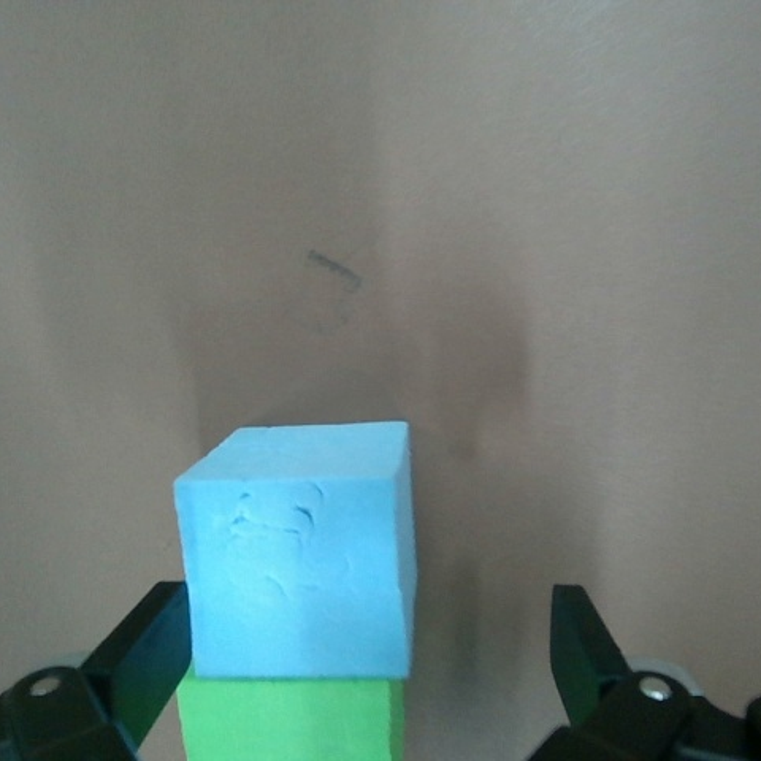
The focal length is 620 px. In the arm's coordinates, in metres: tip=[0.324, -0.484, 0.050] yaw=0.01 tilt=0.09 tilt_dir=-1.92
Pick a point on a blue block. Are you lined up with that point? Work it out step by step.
Blue block: pixel (297, 530)
Going straight down, the gripper lands at: (371, 616)
Gap right in the picture ~ -0.019 m
Gap up in the picture ~ 0.025 m
Picture right, in the arm's axes = (cos(yaw), sin(yaw)) = (cos(0.01), sin(0.01)) = (1.000, 0.010)
Picture up, in the arm's axes = (-sin(yaw), cos(yaw)) = (-0.010, 1.000)
Move = gap right * picture right + gap up * picture up = -0.019 * (1.000, 0.010) + 0.025 * (-0.010, 1.000) = (-0.019, 0.025) m
Target = tip + move = (0.324, -0.484) + (-0.019, 0.025) = (0.305, -0.459) m
Length of the move = sqrt((-0.019)**2 + 0.025**2) = 0.031 m
Lined up (within 0.02 m)? 0.031 >= 0.02, so no
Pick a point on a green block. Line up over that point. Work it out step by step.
Green block: pixel (240, 720)
Going straight down, the gripper lands at: (371, 616)
Gap right in the picture ~ -0.038 m
Gap up in the picture ~ -0.033 m
Picture right, in the arm's axes = (cos(yaw), sin(yaw)) = (cos(0.01), sin(0.01)) = (1.000, 0.010)
Picture up, in the arm's axes = (-sin(yaw), cos(yaw)) = (-0.010, 1.000)
Move = gap right * picture right + gap up * picture up = -0.038 * (1.000, 0.010) + (-0.033) * (-0.010, 1.000) = (-0.038, -0.033) m
Target = tip + move = (0.324, -0.484) + (-0.038, -0.033) = (0.286, -0.517) m
Length of the move = sqrt((-0.038)**2 + (-0.033)**2) = 0.050 m
Lined up before moving (within 0.02 m)? 0.050 >= 0.02, so no
